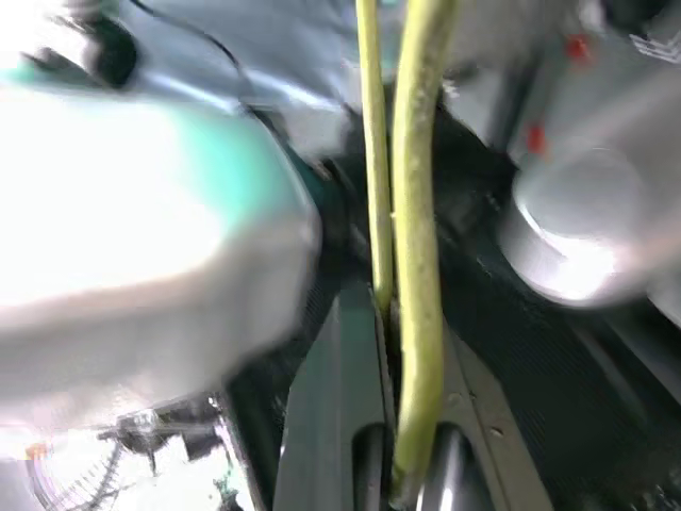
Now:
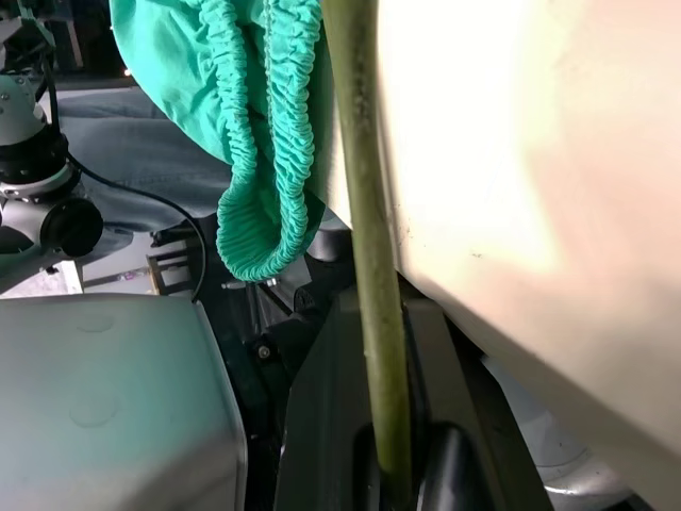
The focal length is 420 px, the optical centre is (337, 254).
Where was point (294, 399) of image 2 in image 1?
on the gripper
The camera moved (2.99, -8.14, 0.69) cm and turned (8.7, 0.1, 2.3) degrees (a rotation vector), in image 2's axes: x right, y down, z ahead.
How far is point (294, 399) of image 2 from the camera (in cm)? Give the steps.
Same point in image 1: it moves with the camera, so can't triangulate
Estimated depth ≈ 6.4 cm
